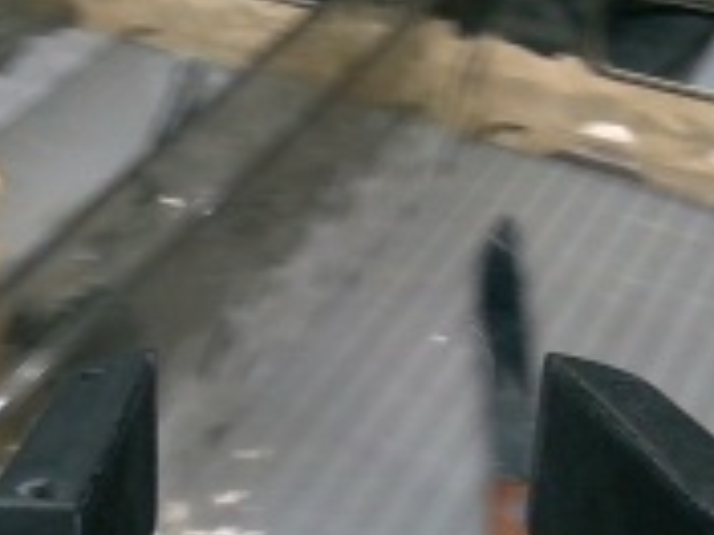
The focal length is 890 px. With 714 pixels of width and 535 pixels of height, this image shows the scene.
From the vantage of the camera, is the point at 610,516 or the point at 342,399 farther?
the point at 342,399

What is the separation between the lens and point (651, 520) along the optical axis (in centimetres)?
7.9

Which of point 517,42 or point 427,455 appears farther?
point 517,42

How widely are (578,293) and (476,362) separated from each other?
1.69 inches

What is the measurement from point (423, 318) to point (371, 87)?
0.071m

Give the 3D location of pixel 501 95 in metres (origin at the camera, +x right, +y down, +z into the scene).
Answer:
(0.051, -0.061, 0.333)

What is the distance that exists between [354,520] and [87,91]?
238mm

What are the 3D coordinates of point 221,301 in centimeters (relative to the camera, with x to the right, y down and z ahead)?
(-3.5, 0.9, 22.4)

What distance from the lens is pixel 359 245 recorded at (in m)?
0.287

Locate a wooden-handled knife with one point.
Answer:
(513,476)

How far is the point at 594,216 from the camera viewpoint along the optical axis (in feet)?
1.005

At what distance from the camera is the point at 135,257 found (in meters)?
0.224

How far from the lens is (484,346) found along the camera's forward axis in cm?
26.7

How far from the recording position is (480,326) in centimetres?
27.2

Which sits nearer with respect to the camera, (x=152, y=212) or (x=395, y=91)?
(x=152, y=212)

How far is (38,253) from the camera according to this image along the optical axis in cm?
19.4

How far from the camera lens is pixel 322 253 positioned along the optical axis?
265mm

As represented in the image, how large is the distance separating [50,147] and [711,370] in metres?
0.253
